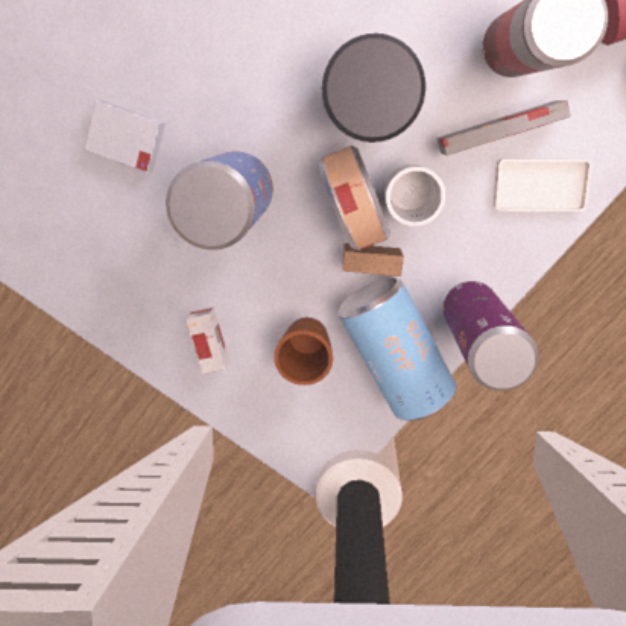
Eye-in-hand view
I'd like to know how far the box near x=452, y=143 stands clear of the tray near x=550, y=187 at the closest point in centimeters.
2.1 cm
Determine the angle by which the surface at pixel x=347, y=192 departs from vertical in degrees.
73 deg
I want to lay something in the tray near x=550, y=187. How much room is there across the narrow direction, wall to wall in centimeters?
4.2 cm
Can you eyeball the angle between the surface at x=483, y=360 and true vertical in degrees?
89 deg
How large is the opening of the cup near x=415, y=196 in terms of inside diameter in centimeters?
4.2 cm
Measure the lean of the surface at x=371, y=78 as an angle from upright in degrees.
90 deg
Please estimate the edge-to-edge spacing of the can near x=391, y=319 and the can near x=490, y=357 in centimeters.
1.8 cm
